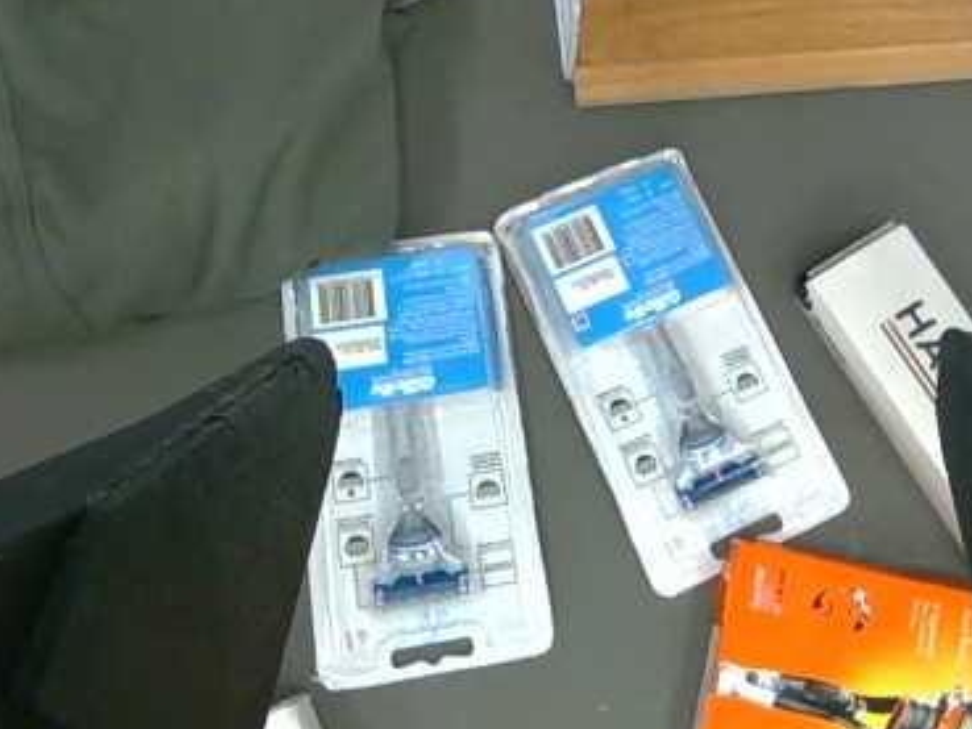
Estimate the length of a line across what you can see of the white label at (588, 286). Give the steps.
Real size ≈ 3.1 cm
Edges: (563, 297), (624, 271)
Apparent size = √((624 − 563)² + (297 − 271)²) = 66 px
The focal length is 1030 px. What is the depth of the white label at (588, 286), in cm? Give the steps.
Depth = focal length × real size / apparent size = 1030 × 3.1 / 66 = 48.4 cm
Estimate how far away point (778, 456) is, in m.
0.49
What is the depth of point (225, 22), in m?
0.44
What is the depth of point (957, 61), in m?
0.55
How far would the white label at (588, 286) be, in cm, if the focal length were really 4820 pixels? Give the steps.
Depth = focal length × real size / apparent size = 4820 × 3.1 / 66 = 226.4 cm
